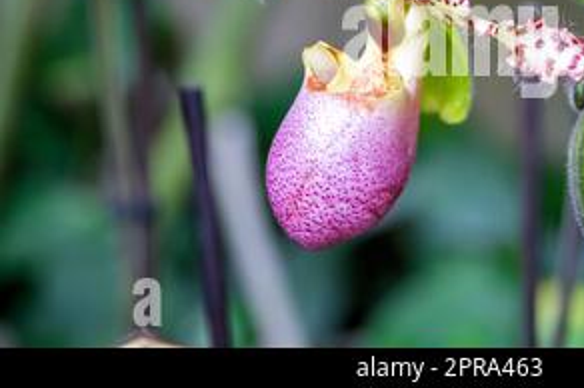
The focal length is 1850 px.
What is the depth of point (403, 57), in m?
0.330
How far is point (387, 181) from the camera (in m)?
0.310
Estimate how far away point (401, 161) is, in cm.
31.6
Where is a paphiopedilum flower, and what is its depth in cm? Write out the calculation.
Location: (343, 147)
Opposite edges: (307, 247), (379, 47)
Size in the image = √((379 − 307)² + (247 − 47)²) = 213 px
Physical size ≈ 3.6 cm
Distance = focal length × physical size ÷ size in the image = 1850 × 3.6 ÷ 213 = 31.3 cm
